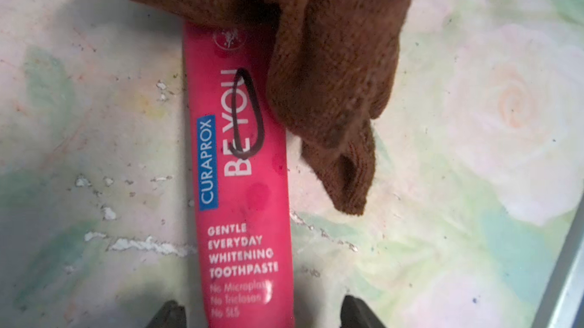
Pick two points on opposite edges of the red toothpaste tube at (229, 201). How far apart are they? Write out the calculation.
True span ≈ 3.0 cm
Edges: (195, 204), (288, 197)
Span in the image = √((288 - 195)² + (204 - 197)²) = 93 px
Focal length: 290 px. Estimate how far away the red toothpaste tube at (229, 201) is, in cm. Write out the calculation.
Distance = focal length · true span / span in the image = 290 · 3.0 / 93 = 9.4 cm
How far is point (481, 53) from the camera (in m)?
0.14
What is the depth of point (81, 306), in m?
0.10
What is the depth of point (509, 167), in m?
0.13
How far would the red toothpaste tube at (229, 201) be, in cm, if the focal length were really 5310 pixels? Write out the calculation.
Distance = focal length · true span / span in the image = 5310 · 3.0 / 93 = 171.3 cm
